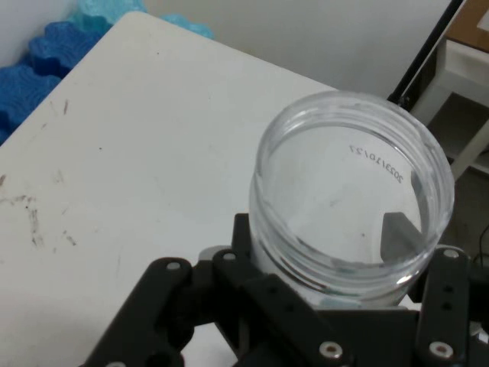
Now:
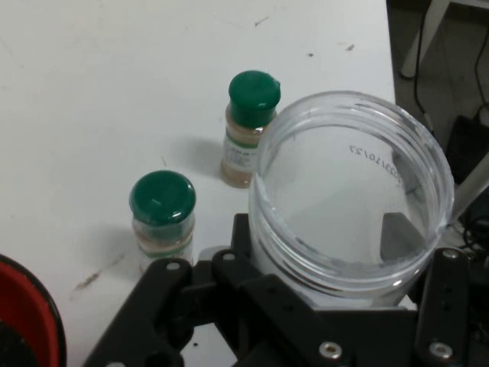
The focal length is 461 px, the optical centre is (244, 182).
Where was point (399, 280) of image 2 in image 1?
moved
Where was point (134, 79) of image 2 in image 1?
hidden
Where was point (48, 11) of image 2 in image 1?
[189, 164]
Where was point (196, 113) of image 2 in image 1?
hidden
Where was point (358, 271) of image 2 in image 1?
moved
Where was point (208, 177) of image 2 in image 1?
hidden
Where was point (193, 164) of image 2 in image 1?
hidden
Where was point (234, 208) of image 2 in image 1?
hidden
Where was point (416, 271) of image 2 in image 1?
moved
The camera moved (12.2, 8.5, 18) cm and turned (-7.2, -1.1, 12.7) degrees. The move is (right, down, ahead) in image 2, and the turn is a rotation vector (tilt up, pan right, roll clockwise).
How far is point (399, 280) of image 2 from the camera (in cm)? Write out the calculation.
Match in image 1: it moved, so can't triangulate
Estimated depth ≈ 14.2 cm
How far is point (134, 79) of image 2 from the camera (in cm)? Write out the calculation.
Match in image 1: hidden, so can't triangulate
Estimated depth ≈ 44.3 cm
